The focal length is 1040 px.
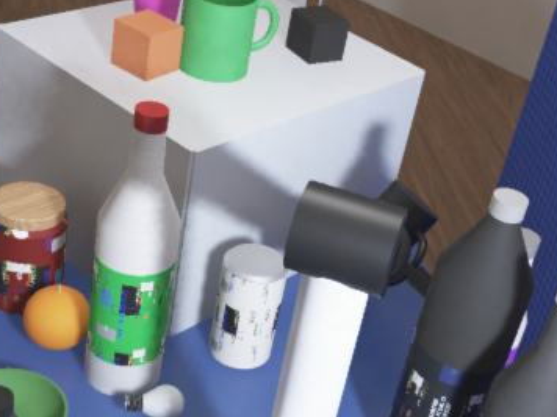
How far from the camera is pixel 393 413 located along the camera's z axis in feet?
3.24

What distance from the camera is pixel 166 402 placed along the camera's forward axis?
3.260 ft

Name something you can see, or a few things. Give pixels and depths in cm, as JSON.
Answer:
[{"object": "cube", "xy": [146, 44], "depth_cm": 109.1}]

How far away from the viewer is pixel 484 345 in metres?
0.89

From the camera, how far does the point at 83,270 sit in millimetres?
1191

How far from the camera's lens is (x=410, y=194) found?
1.21 m

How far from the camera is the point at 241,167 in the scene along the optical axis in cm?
107.1

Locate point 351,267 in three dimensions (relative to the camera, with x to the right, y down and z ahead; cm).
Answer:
(4.6, 3.7, 65.5)

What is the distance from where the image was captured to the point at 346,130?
3.905ft

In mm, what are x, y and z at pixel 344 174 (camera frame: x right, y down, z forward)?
(79, -41, 1236)

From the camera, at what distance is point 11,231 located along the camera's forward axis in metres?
1.05
